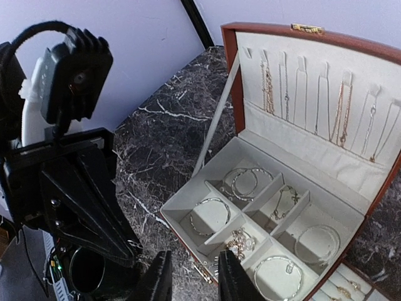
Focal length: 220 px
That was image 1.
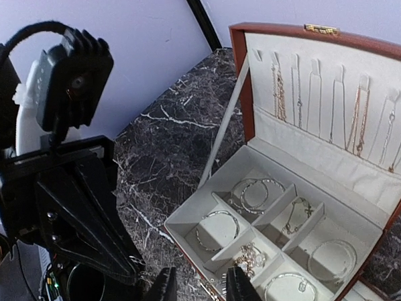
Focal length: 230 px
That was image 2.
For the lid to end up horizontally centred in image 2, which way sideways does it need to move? left
